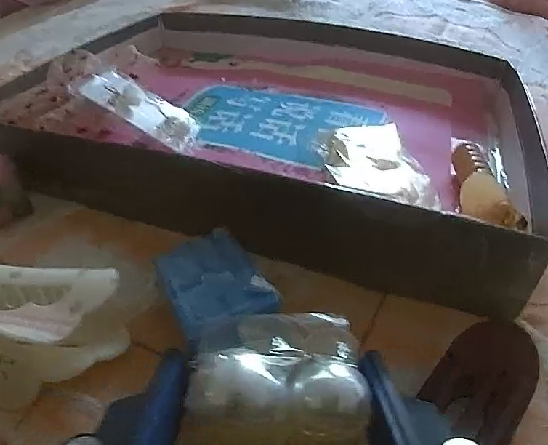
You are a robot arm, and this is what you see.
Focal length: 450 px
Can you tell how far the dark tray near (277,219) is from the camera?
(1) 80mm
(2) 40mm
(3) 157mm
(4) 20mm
(3) 157mm
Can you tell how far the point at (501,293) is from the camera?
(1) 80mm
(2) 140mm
(2) 140mm
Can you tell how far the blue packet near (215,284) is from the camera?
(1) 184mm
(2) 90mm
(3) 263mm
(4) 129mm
(4) 129mm
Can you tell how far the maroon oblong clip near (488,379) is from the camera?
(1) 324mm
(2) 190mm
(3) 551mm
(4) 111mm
(4) 111mm
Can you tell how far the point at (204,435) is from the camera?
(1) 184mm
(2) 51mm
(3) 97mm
(3) 97mm
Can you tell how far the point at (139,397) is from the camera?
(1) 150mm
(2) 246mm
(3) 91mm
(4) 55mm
(3) 91mm
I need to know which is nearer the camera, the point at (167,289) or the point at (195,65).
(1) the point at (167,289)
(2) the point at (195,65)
(1) the point at (167,289)
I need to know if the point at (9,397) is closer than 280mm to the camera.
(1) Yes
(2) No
(1) Yes
